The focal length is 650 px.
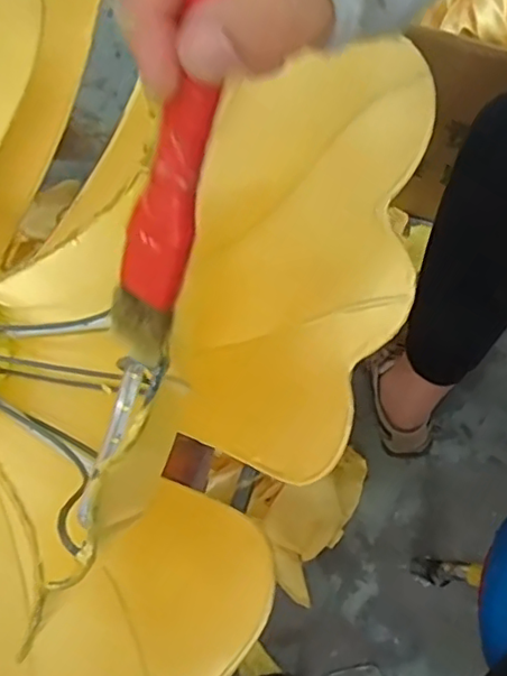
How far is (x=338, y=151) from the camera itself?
1.434ft

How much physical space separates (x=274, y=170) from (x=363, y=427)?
516 mm

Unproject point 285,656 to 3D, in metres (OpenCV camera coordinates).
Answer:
(0.043, 0.426, 0.831)

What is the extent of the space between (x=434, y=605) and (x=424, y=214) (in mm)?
589

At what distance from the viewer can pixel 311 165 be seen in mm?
459

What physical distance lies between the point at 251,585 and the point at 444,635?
51.4cm

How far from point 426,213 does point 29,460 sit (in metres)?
0.714

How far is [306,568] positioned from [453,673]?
9.35 inches

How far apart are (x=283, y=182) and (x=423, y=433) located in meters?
0.485

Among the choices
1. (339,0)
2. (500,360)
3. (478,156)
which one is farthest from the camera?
(500,360)

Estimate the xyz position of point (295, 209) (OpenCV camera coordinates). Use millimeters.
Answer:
(33, -90, 476)

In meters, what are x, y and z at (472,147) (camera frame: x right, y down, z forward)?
(0.204, -0.174, 0.599)

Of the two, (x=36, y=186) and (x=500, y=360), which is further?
(x=500, y=360)

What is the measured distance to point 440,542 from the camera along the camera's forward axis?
2.782ft

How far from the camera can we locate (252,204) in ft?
1.654

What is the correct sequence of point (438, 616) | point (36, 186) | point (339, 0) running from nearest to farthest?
point (339, 0) → point (36, 186) → point (438, 616)

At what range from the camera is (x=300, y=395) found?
47.6 centimetres

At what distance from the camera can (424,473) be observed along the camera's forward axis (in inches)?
34.87

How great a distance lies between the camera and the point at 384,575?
0.850m

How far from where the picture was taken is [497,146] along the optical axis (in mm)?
589

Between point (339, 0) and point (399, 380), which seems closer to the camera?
point (339, 0)

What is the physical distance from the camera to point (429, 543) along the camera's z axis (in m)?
0.849

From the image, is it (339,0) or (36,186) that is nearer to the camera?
(339,0)
